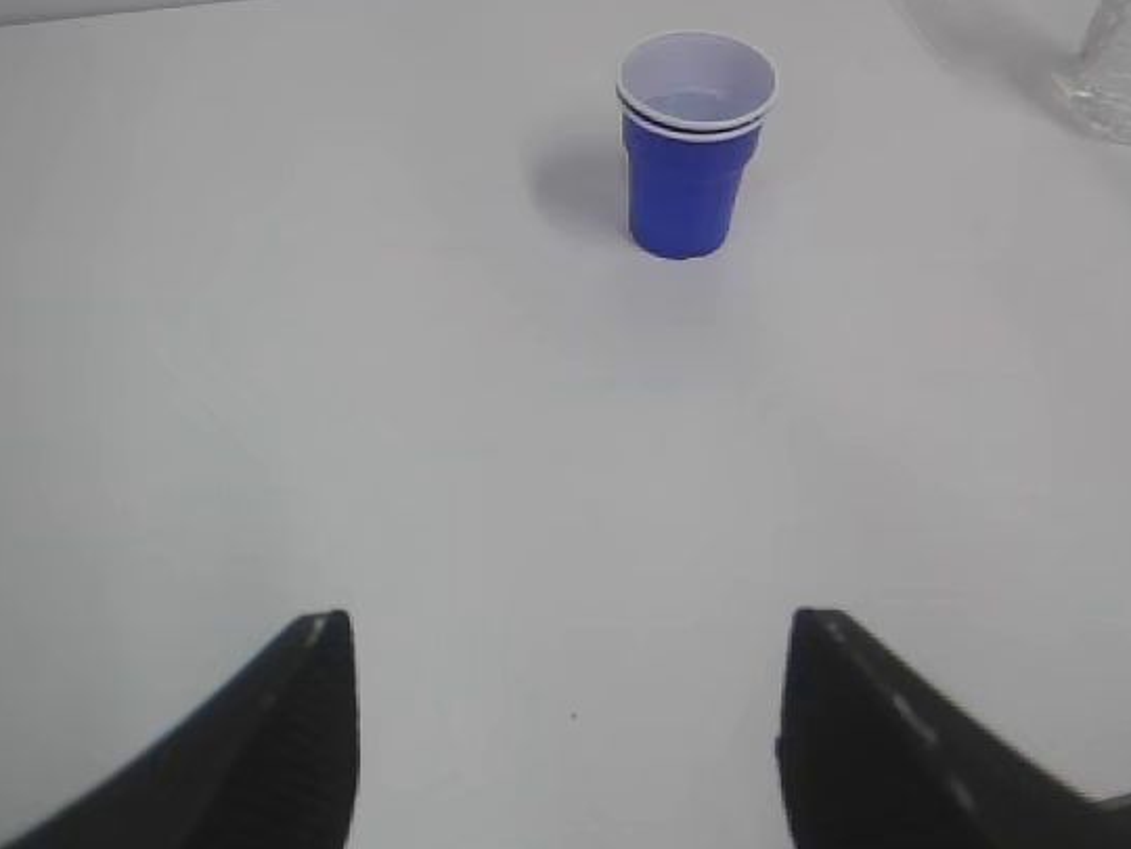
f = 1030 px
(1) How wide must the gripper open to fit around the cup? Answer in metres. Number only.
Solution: 0.060
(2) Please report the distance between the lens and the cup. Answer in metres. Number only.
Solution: 0.439
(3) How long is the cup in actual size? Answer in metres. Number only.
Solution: 0.102
